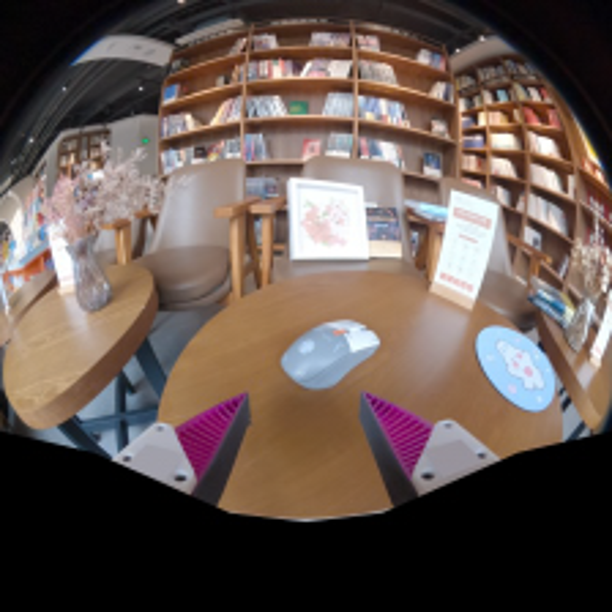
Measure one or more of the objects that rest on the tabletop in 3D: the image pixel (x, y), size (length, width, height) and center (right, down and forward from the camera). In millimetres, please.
gray computer mouse: [326, 353], [109, 55, 40], [31, 54, 269] mm

